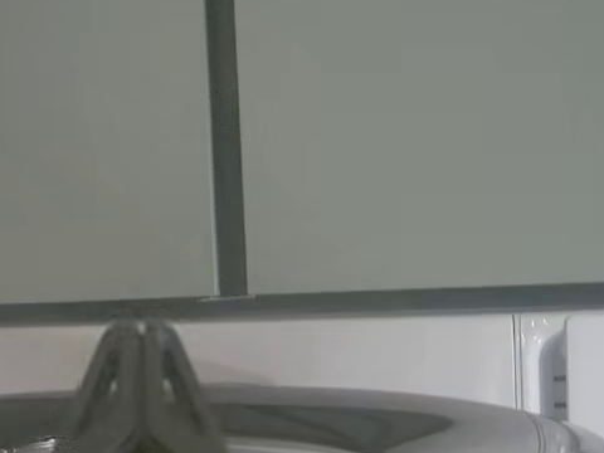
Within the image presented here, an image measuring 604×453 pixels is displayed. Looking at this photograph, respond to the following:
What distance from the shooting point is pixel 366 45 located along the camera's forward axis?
590mm

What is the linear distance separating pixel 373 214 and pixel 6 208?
377mm

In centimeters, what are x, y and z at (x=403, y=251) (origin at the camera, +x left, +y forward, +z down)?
(-8.6, 58.0, 2.3)

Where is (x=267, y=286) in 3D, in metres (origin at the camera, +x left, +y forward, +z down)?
(0.032, 0.592, 0.056)

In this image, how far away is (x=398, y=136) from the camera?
0.58 meters

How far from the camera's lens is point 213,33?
1.986 feet

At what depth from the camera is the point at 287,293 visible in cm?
58.9

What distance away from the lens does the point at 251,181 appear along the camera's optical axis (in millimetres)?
602

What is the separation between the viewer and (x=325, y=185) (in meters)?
0.59

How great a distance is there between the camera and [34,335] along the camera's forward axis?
2.021ft

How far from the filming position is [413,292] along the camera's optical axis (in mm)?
593

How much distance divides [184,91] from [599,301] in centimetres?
41.4

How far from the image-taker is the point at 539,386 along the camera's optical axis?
578 mm

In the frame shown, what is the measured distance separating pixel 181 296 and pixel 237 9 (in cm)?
27.3

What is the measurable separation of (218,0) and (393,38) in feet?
0.53

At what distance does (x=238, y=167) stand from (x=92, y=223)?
0.528ft

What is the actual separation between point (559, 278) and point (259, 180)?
0.879 feet

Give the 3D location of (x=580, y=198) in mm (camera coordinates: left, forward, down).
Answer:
(-221, 566, -20)
